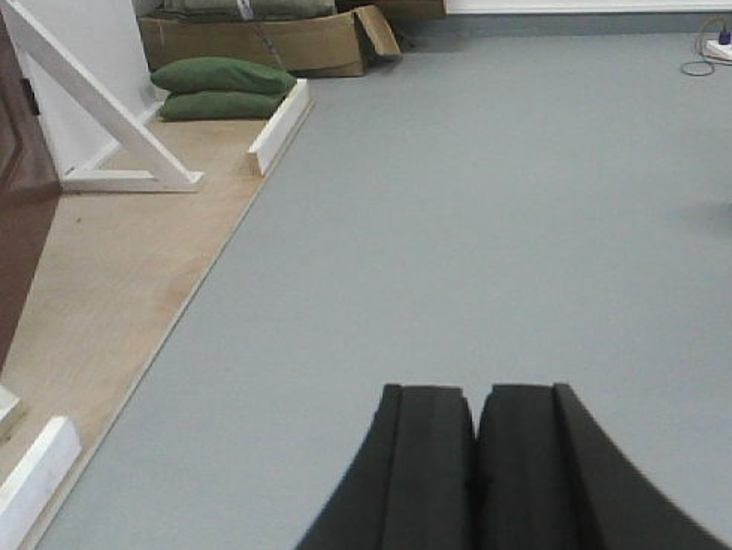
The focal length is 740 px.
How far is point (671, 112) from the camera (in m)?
2.664
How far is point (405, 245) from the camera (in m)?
1.921
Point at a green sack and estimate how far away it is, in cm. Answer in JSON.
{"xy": [199, 72], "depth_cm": 260.2}
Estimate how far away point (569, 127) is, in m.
2.574
